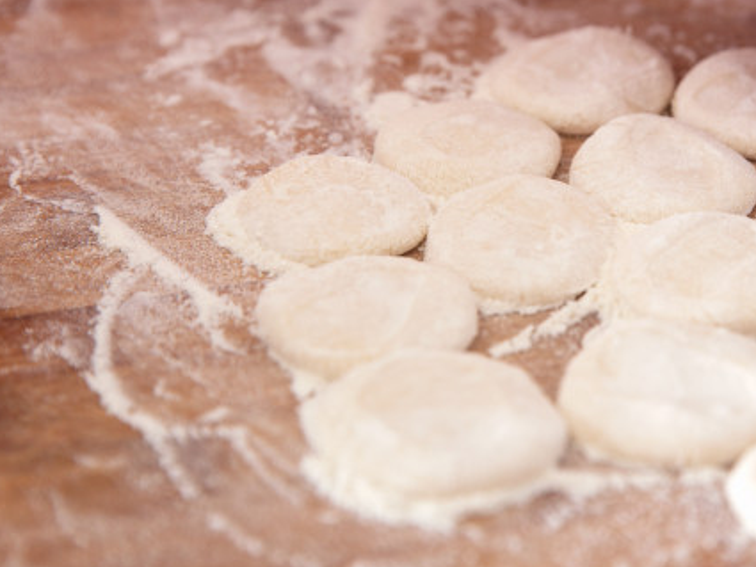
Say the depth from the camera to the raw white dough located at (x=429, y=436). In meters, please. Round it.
0.40
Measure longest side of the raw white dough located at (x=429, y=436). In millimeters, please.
54
